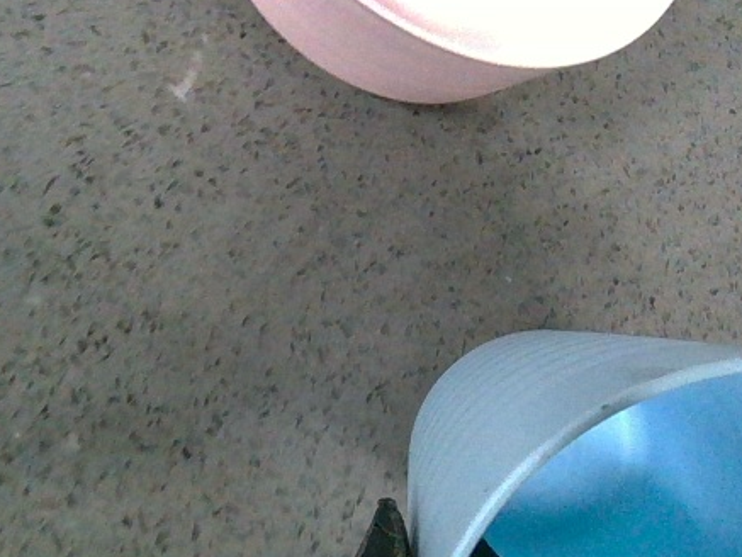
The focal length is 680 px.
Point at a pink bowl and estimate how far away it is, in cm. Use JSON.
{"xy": [406, 24], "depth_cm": 12.0}
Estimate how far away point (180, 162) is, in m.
0.148
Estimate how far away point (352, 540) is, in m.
0.155
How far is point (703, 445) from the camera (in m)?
0.138
